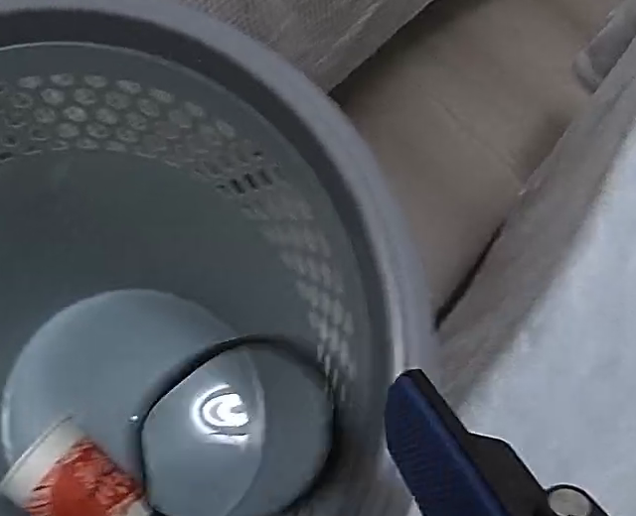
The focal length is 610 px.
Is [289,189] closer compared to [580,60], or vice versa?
[289,189]

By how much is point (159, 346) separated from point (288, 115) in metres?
0.21

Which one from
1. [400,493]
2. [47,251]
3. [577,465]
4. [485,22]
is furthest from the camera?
[485,22]

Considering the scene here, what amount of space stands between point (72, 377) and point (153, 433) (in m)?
0.07

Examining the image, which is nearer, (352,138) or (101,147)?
(352,138)

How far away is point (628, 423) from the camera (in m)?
0.19

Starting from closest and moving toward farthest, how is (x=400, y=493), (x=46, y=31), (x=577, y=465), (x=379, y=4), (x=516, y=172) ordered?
(x=400, y=493) < (x=577, y=465) < (x=46, y=31) < (x=379, y=4) < (x=516, y=172)

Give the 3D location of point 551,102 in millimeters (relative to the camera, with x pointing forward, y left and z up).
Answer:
(768, -324, 197)

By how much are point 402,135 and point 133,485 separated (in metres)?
0.52

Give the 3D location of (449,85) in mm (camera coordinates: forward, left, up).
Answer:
(749, -175, 212)

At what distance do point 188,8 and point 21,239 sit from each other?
18.2 cm

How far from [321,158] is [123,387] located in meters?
0.23

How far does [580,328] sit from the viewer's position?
194 millimetres

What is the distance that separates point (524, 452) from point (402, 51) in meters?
0.66

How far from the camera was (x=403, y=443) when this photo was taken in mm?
116

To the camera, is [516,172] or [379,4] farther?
[516,172]

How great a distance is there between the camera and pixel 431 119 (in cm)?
73.0

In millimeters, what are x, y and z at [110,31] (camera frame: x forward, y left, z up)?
(202, 73, 83)

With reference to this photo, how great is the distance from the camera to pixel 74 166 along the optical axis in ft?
0.92

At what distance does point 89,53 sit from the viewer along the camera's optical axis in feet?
0.70

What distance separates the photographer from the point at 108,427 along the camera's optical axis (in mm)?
343

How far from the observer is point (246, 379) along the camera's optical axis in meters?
0.34

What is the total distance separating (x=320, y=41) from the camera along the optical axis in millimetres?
481
